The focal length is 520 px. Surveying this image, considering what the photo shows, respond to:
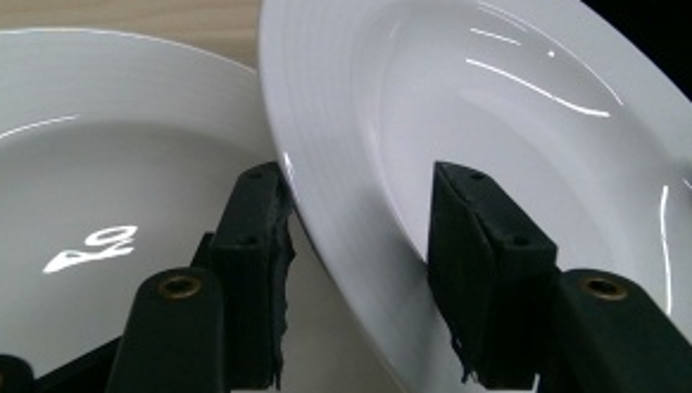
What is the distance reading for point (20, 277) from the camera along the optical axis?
0.137 meters

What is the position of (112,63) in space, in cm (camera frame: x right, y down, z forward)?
(-7.2, -4.1, 15.5)

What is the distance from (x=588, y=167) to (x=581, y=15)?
65 mm

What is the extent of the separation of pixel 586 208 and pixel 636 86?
5.9 cm

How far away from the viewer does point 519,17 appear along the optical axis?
0.636 ft

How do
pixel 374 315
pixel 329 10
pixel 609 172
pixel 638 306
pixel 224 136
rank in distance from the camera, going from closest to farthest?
1. pixel 638 306
2. pixel 374 315
3. pixel 329 10
4. pixel 224 136
5. pixel 609 172

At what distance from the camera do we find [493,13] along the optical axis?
18.6cm

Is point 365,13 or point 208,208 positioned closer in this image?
point 365,13

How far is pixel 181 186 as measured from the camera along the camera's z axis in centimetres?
17.4

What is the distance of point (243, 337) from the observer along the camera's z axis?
0.078 metres

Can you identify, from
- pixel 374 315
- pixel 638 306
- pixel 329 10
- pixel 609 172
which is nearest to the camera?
pixel 638 306

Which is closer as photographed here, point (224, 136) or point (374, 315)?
point (374, 315)

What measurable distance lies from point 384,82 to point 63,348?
120mm

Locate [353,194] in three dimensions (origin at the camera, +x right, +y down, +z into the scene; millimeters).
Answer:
(1, -1, 102)

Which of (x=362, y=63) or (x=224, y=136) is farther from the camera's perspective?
(x=224, y=136)

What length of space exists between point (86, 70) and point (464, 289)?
12.7cm

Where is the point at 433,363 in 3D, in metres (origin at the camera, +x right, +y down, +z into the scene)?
(0.015, 0.029, 0.093)

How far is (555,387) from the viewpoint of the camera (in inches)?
2.84

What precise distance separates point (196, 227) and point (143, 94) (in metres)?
0.048

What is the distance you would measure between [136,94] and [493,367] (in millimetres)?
132

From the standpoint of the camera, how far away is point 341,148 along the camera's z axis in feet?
0.352

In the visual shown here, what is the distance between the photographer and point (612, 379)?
5.6cm

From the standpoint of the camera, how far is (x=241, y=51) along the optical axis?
25.6cm
